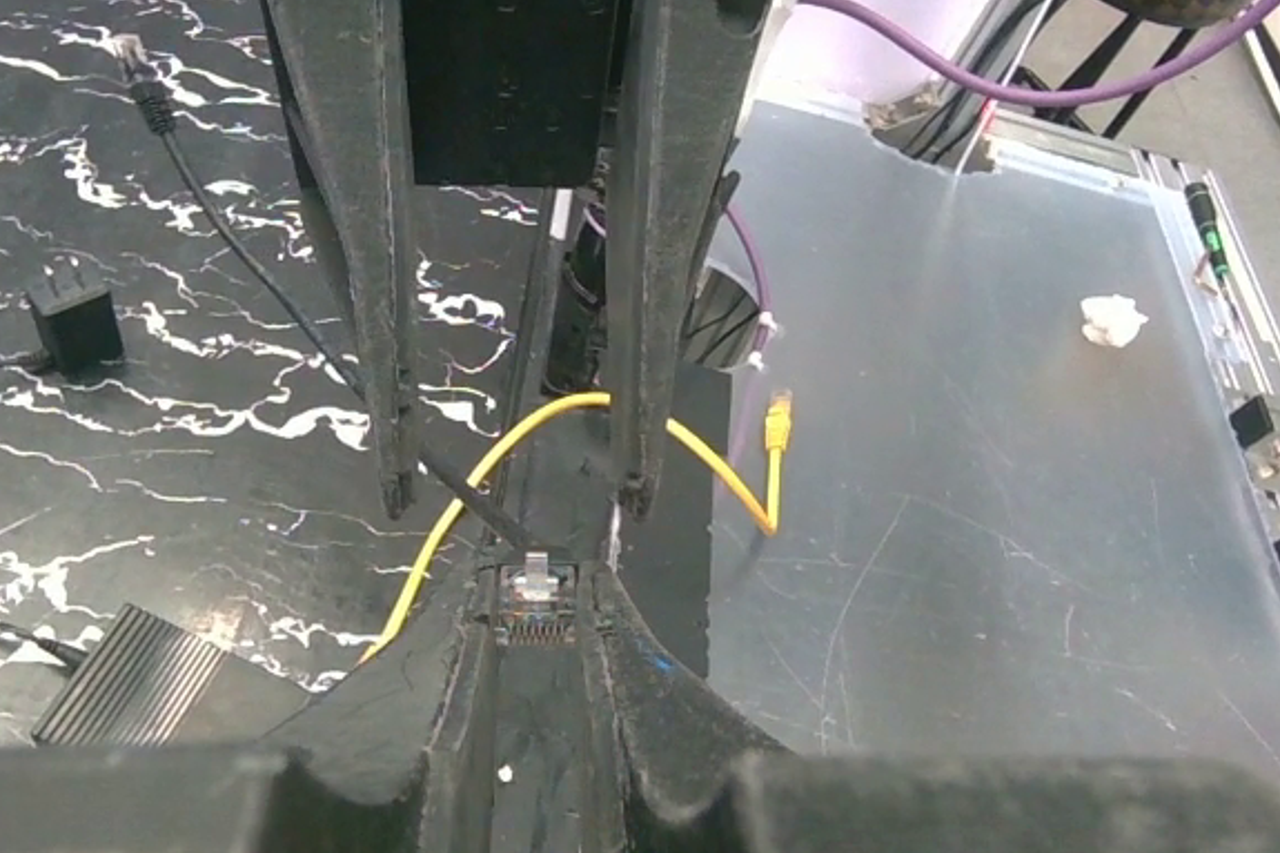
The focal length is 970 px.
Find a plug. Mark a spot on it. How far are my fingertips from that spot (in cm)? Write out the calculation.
Where the fingertips would meet: at (534, 578), depth ~ 14.9 cm
Plug: at (72, 304), depth ~ 47.0 cm
Forward = object depth - fingertip depth = 47.0 - 14.9 = 32.1 cm
Right of the fingertips ~ -23.2 cm
Down from the fingertips ~ -9.6 cm
Total distance = sqrt(forward**2 + right**2 + down**2) = sqrt(32.1**2 + (-23.2)**2 + (-9.6)**2) = 40.8 cm
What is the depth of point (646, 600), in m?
0.50
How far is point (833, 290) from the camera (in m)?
0.67
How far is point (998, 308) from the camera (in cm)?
69.9
